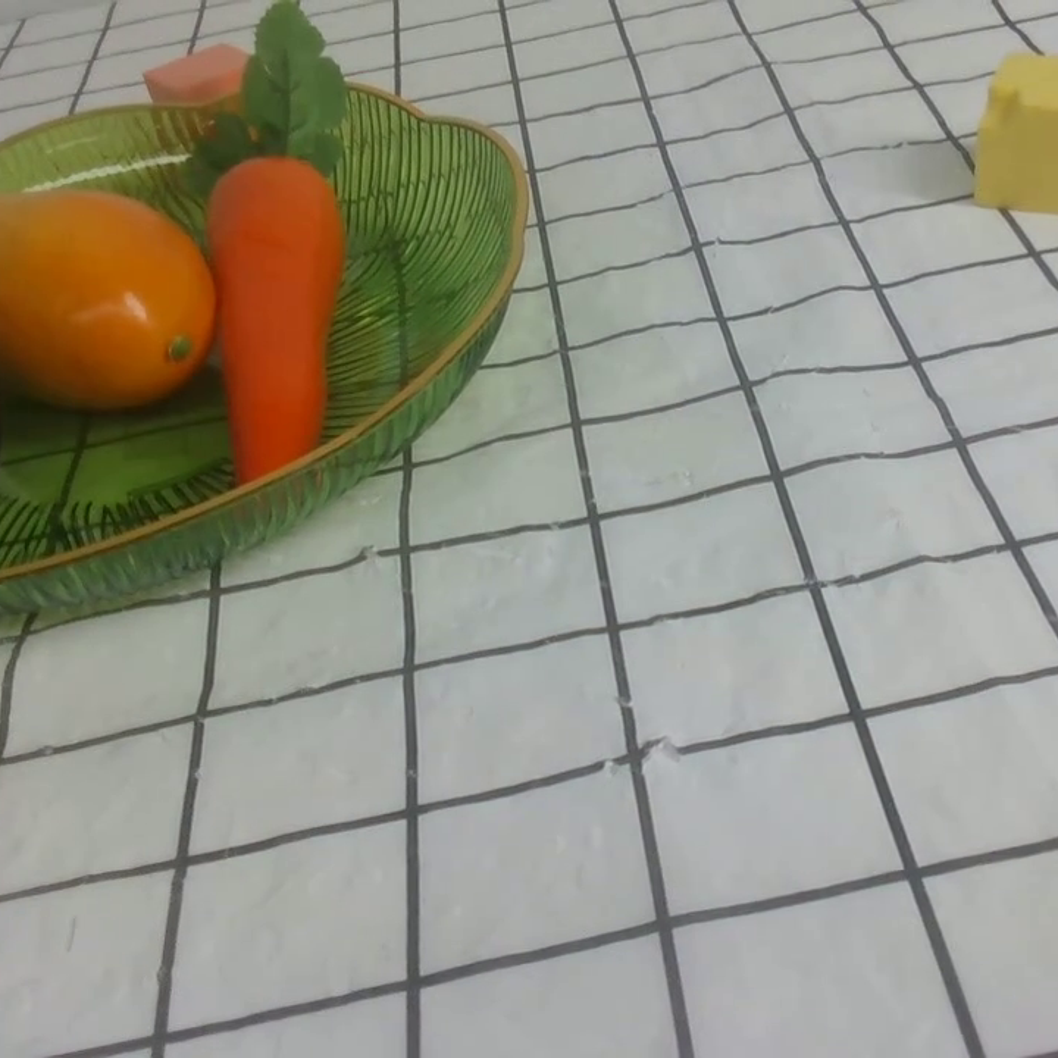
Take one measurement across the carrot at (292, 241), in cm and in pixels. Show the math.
Real size ≈ 3.8 cm
Endpoints: (207, 241), (344, 241)
Apparent size = 344 - 207 = 137 px
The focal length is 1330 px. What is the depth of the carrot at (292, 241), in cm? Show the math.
Distance = focal length × real size / apparent size = 1330 × 3.8 / 137 = 36.9 cm
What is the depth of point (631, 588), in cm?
31.4
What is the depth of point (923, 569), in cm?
30.5
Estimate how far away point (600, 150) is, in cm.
48.3
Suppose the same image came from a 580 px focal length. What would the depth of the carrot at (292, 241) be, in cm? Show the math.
Distance = focal length × real size / apparent size = 580 × 3.8 / 137 = 16.1 cm
